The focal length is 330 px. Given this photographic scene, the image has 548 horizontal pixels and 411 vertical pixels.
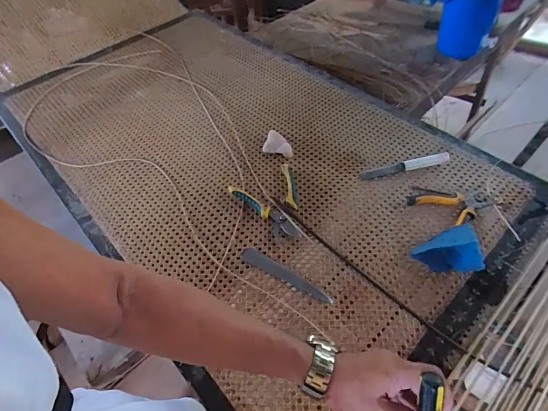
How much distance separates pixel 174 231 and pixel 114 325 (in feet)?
1.147

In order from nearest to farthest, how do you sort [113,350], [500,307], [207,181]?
[500,307] → [113,350] → [207,181]

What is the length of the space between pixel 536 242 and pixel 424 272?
0.714 ft

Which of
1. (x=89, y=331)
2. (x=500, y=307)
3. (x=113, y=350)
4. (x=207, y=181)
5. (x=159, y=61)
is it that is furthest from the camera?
(x=159, y=61)

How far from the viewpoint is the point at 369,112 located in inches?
33.11

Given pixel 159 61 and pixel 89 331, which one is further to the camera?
pixel 159 61

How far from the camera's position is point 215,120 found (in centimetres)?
86.9

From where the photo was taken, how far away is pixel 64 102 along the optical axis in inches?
39.56

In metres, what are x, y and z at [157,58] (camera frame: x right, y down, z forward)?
(-0.378, -0.477, 1.089)

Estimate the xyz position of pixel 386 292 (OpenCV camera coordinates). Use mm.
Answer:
(191, 147, 568)

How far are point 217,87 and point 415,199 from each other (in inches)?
24.13

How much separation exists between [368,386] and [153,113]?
831 mm

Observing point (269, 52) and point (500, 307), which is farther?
point (269, 52)

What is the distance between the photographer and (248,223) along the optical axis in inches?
26.08

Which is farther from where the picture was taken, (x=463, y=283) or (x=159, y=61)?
(x=159, y=61)

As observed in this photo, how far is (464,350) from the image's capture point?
504 millimetres

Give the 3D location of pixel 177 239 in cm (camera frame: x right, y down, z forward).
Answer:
(-18.9, 6.6, 65.4)

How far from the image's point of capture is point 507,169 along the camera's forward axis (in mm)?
707

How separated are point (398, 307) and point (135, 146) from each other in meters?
0.679

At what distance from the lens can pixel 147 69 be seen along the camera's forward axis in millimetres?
1031

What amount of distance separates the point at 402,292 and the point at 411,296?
0.049 feet

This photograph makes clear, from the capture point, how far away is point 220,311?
1.172 ft

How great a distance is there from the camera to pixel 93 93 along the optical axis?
1.026m
